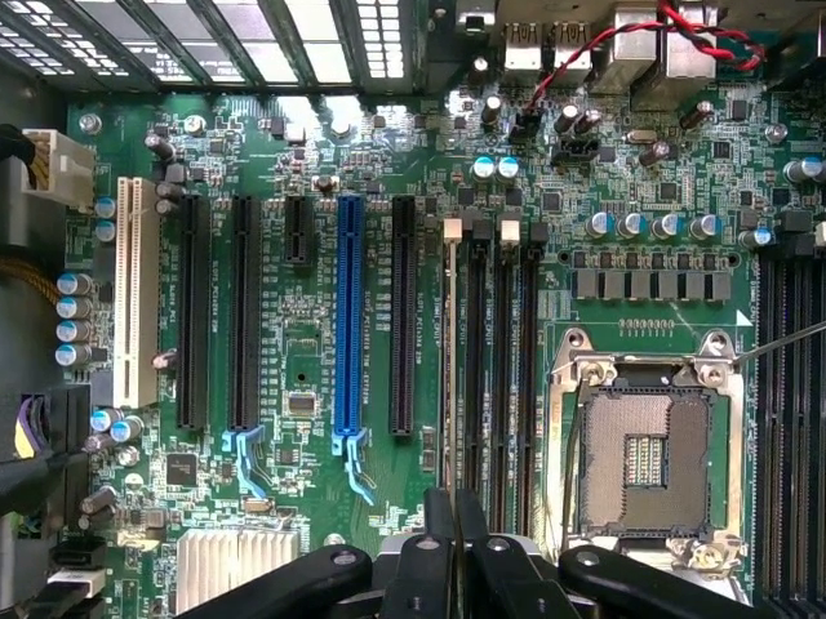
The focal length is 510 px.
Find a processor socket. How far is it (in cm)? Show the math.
Location: (640, 457)
Endpoints: (643, 536), (648, 388)
Span in the image = sqrt((648 - 643)**2 + (536 - 388)**2) = 148 px
Real span ~ 5.8 cm
Depth = focal length * real span / span in the image = 510 * 5.8 / 148 = 20.0 cm
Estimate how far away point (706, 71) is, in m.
0.17
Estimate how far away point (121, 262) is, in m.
0.19
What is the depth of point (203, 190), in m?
0.20
